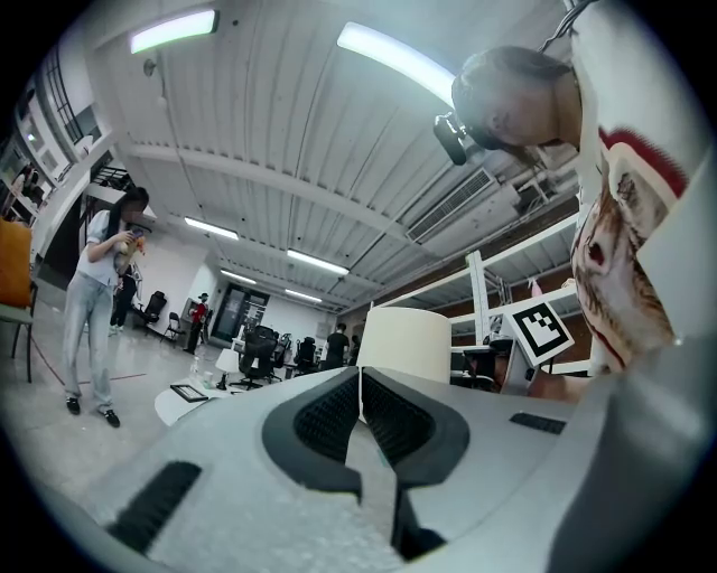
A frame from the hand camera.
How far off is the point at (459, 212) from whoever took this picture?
176.4 centimeters
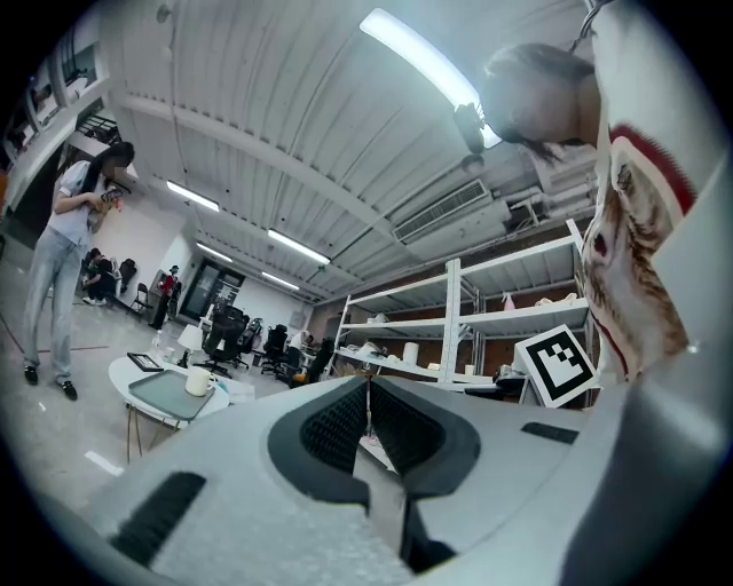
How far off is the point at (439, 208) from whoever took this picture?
180.2 centimeters
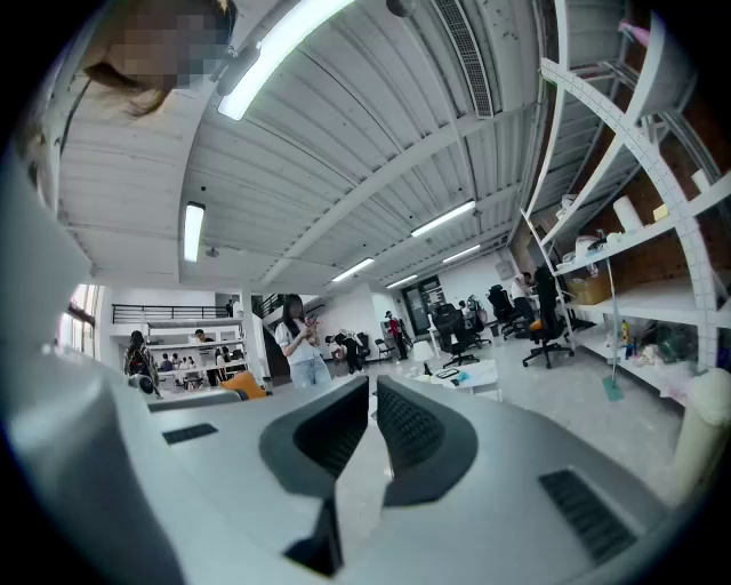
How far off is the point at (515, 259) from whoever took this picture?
451.8 centimeters
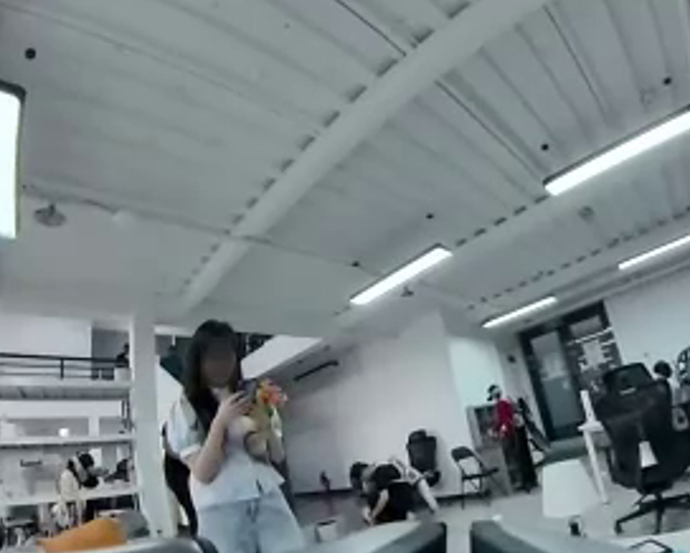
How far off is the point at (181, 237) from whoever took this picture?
341.2 centimeters
